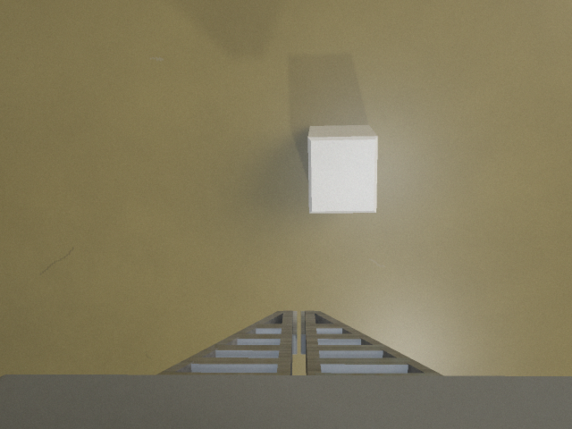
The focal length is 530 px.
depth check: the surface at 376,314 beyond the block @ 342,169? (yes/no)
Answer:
Yes.
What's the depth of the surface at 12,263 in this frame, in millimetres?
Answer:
Its depth is about 279 mm.
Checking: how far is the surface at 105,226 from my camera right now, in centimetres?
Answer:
Depth: 27.0 cm.
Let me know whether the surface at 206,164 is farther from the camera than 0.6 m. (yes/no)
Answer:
No.
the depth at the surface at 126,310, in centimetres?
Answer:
28.2 cm.
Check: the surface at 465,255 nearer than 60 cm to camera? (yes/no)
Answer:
Yes.
